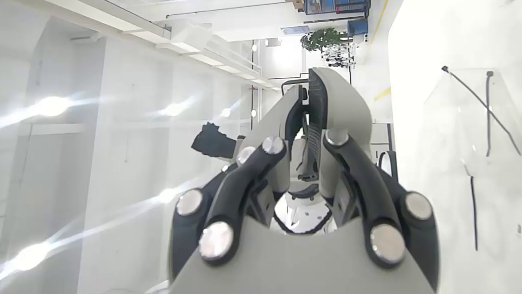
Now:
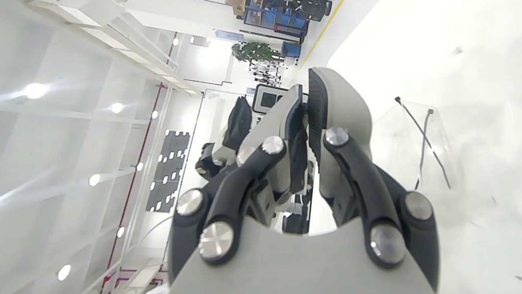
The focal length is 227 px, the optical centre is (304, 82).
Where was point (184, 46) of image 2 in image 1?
[262, 50]
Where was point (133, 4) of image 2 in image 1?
[217, 26]
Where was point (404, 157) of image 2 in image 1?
[471, 125]
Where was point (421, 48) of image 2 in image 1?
[473, 2]
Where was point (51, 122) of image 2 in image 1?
[189, 130]
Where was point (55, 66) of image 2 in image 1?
[181, 89]
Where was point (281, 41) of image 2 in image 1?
[345, 21]
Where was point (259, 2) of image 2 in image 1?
out of view
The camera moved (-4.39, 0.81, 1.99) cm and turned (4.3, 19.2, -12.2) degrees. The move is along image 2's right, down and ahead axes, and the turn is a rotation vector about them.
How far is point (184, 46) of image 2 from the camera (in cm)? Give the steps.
Same point in image 1: (262, 50)
Lens distortion: small
With the camera's turn undone = (262, 50) rotated by (-4.3, -19.2, 12.2) degrees = (183, 47)
Parallax in x = 183 - 184 = -1 px, too small to triangulate
Depth by eye: about 840.1 cm
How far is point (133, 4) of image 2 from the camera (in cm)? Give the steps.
Same point in image 1: (217, 26)
Lens distortion: small
With the camera's turn undone = (217, 26) rotated by (-4.3, -19.2, 12.2) degrees = (133, 5)
Parallax in y = 5 - 4 = 1 px, too small to triangulate
Depth by eye: about 546.3 cm
